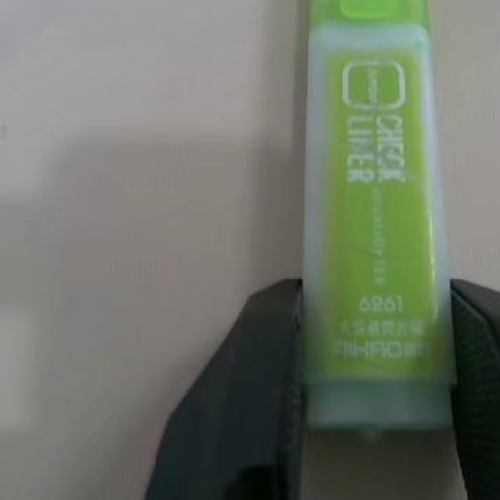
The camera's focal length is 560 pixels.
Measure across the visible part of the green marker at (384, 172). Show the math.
True size ≈ 2.4 cm
Edge pixels: (306, 174), (438, 171)
Size in the image = √((438 − 306)² + (174 − 171)²) = 132 px
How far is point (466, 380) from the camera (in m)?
0.082
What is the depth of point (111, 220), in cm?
11.5
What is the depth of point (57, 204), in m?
0.117
